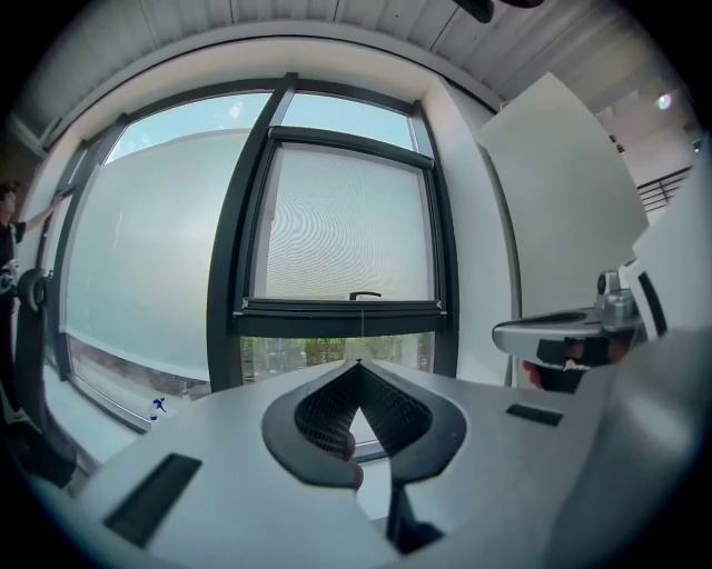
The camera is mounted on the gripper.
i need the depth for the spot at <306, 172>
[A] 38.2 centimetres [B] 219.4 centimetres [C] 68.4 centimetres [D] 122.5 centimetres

[C]

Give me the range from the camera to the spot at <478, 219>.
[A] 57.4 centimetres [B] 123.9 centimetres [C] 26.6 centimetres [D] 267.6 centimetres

[A]

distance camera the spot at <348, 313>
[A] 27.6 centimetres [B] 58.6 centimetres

[B]

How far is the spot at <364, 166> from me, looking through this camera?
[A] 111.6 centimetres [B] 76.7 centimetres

[B]

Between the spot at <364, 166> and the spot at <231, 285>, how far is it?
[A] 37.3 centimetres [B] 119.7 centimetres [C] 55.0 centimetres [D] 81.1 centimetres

[D]

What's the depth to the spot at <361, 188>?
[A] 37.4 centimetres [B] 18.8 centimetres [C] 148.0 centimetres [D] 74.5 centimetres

[D]

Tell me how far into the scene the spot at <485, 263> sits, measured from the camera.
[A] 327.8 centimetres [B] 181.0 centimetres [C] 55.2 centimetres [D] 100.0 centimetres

[C]

